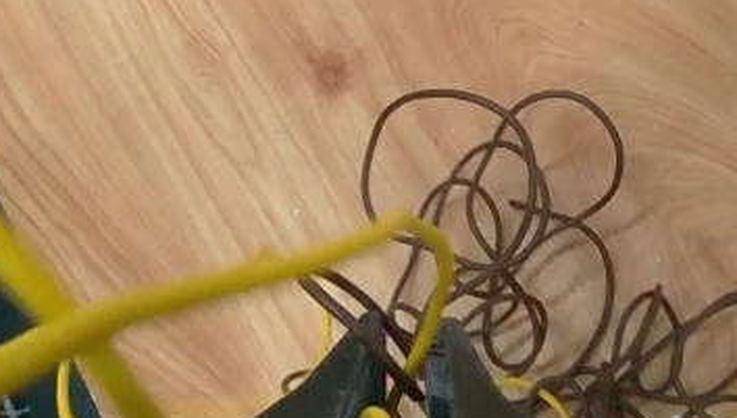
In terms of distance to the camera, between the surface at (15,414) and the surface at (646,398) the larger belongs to the surface at (15,414).
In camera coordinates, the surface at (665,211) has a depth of 23.5 cm.
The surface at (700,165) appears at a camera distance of 23.6 cm.
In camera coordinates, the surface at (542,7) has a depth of 26.2 cm.
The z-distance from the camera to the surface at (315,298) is 25.9 cm.
